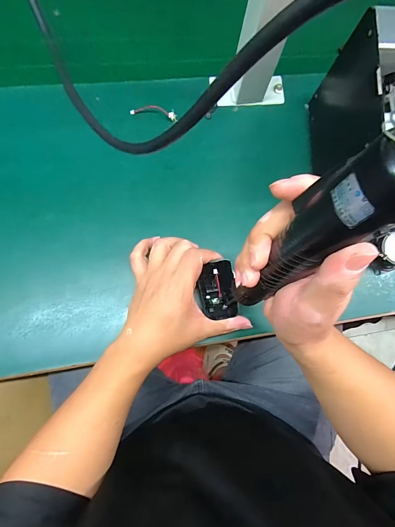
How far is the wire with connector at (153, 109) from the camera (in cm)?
40.2
